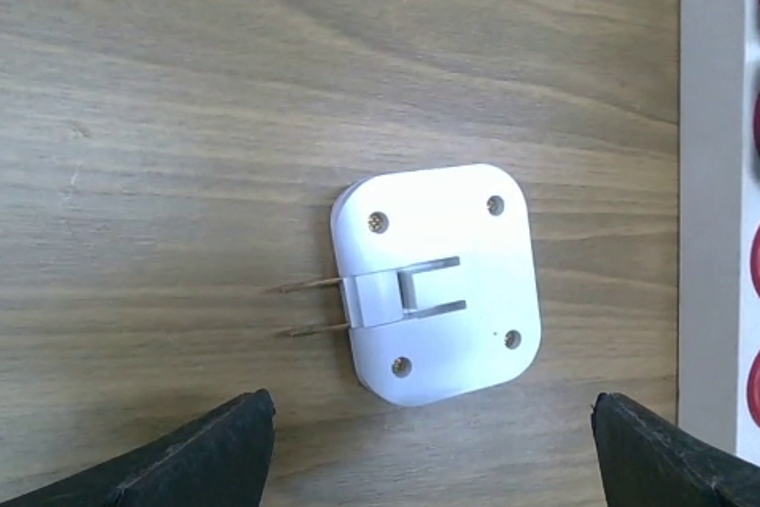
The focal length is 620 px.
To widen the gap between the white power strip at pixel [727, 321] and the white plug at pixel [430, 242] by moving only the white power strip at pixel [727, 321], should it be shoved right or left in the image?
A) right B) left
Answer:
A
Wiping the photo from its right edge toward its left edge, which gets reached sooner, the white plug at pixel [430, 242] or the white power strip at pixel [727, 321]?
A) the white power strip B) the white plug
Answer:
A
